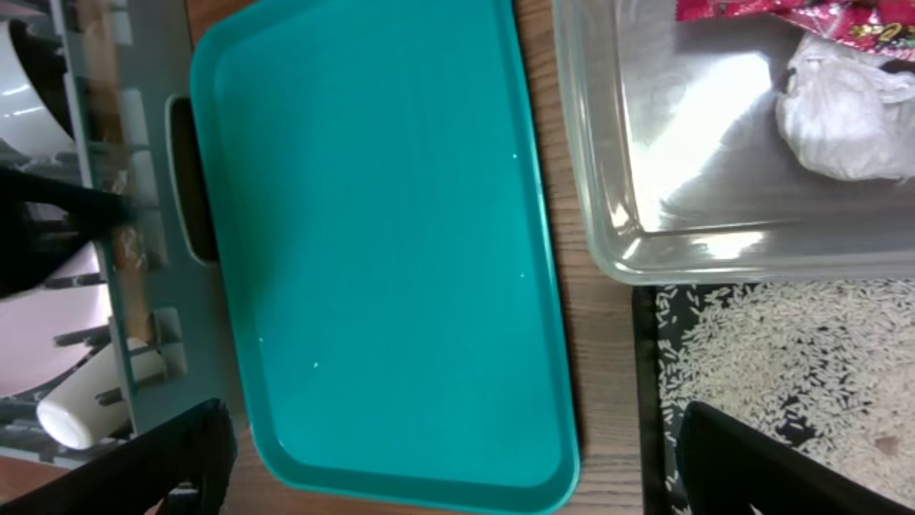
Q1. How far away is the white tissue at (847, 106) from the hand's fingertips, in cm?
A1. 23.1 cm

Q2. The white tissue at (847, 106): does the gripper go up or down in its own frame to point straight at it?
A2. up

